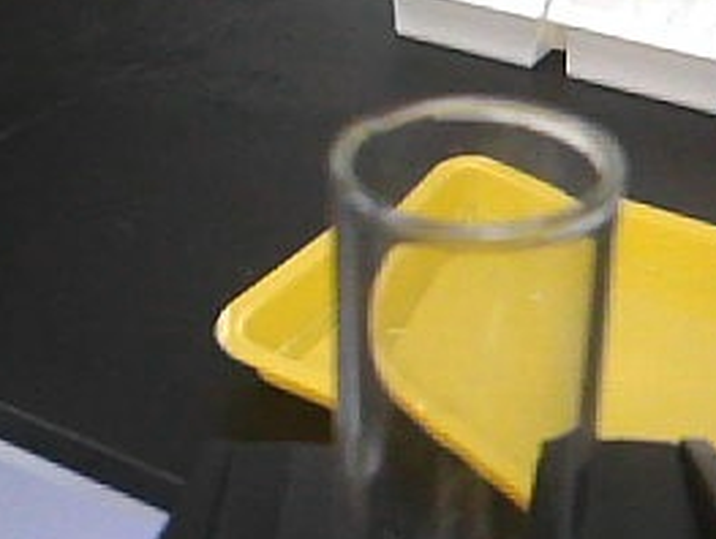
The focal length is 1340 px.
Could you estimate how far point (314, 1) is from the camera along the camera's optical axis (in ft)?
3.90

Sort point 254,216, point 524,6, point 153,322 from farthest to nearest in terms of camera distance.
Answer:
point 524,6, point 254,216, point 153,322

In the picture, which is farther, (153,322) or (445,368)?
(153,322)

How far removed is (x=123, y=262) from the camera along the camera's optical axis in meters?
0.82

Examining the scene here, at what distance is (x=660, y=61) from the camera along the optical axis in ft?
3.29

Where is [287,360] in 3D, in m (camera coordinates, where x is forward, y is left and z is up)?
(0.685, 0.035, -0.046)

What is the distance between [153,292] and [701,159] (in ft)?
1.32

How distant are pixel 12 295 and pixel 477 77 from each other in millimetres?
430

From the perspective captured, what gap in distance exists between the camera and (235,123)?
98.0 cm

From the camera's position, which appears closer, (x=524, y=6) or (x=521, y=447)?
(x=521, y=447)

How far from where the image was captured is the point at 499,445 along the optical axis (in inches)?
4.12

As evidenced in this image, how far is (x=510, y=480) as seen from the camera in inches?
4.12

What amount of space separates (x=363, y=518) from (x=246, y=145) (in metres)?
0.85

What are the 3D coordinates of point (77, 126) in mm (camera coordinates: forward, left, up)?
(972, 199, 103)

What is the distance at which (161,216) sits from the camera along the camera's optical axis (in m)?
0.86

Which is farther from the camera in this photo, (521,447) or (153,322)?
(153,322)

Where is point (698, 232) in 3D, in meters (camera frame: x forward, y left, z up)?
(0.793, -0.203, 0.022)

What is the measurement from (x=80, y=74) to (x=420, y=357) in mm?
981

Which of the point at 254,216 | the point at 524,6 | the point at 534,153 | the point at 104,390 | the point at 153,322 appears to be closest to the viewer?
the point at 534,153

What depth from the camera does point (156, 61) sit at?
107.2 cm

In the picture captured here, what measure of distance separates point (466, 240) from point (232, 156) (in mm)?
848

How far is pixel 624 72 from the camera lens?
3.373 feet

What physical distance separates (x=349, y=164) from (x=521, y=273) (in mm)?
17
